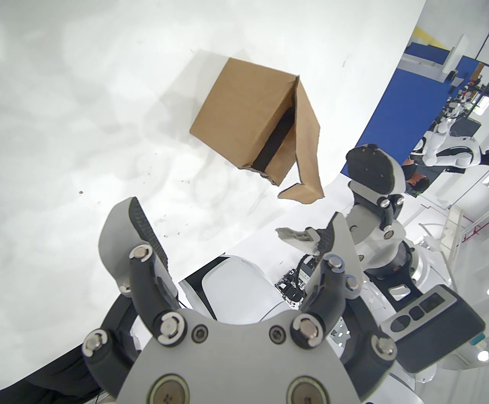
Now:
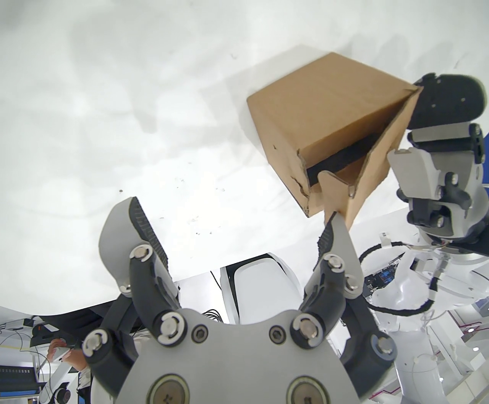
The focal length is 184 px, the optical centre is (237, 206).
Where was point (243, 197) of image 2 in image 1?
[206, 188]
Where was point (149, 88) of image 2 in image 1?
[118, 74]
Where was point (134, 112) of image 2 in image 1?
[101, 99]
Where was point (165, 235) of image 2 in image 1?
hidden
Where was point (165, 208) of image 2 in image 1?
hidden
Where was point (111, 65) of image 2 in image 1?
[81, 49]
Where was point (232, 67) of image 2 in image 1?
[192, 60]
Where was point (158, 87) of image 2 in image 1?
[126, 74]
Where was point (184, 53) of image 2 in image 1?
[152, 44]
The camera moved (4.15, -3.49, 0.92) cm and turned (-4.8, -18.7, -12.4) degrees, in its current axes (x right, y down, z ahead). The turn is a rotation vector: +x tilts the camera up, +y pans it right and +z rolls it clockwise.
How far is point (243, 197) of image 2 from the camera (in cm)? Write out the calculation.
In image 1: (206, 188)
Lens distortion: small
Corrected for the turn = (206, 188) rotated by (4.8, 18.7, 12.4) degrees = (273, 172)
Parallax in x = 273 - 243 = 30 px
Pixels from centre = 273 - 237 = 36 px
Depth = (focal length * move right - pixels from centre * move ahead) / parallax = (184 * 4.15 - 36 * 0.92) / 30 = (763.6 - 33.12) / 30 = 730.48 / 30 = 24.3 cm
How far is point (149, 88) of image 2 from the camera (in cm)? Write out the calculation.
In image 1: (118, 74)
Lens distortion: too large to triangulate
Estimated depth ~ 12.4 cm
